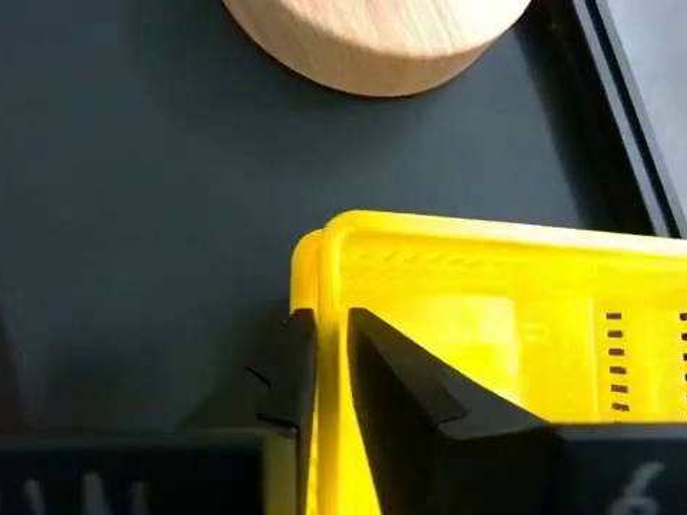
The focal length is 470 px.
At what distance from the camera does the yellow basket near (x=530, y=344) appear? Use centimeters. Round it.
17 centimeters.
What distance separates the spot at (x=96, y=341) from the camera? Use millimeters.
145 millimeters.
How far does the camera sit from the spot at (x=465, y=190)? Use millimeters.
200 millimeters.
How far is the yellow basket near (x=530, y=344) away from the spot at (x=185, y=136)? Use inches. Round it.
6 inches.
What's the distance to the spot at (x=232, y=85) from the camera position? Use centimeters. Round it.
18 centimeters.
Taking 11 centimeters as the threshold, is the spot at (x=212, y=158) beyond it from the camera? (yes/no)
Yes.
